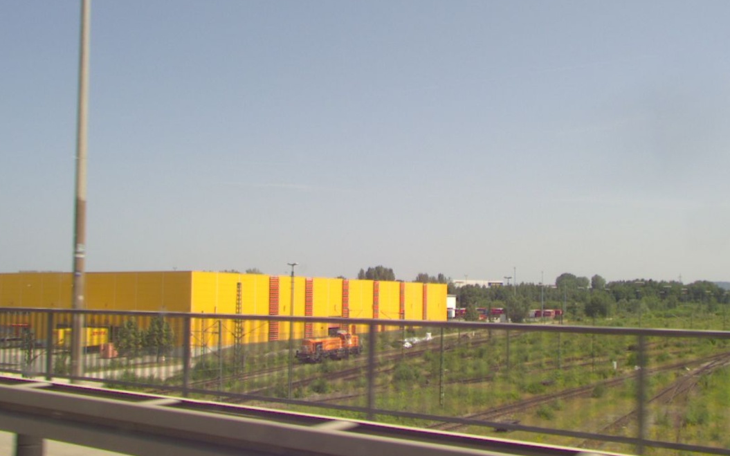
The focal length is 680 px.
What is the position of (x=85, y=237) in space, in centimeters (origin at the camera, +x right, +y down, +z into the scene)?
(-383, 14, 937)

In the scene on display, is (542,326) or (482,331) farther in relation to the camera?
(482,331)

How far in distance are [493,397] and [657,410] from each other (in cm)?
1506

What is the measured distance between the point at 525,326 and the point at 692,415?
56677mm

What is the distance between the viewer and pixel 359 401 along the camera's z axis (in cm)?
6002

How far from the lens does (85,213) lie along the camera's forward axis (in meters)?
9.36

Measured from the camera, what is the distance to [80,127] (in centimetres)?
945

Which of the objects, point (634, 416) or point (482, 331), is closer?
point (482, 331)

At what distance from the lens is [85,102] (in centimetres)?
952

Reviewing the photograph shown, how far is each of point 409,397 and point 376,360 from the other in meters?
58.2

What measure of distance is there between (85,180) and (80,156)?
0.32 meters

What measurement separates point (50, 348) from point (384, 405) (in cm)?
4993

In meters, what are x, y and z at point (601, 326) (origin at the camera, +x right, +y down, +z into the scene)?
(1.83, 0.73, 5.18)

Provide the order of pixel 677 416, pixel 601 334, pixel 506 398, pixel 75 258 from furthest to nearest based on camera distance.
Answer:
pixel 506 398 > pixel 677 416 > pixel 75 258 > pixel 601 334

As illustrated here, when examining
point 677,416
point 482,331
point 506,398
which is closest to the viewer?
point 482,331

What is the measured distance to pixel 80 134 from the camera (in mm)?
9417

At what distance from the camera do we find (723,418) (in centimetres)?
5717

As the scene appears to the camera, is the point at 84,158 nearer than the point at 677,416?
Yes

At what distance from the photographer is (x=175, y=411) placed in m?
58.6

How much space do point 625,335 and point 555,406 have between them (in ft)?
198

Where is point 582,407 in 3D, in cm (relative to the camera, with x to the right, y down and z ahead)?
(2030, 1619, 6240)

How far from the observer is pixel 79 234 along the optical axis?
931 centimetres

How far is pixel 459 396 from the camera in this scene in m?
65.3
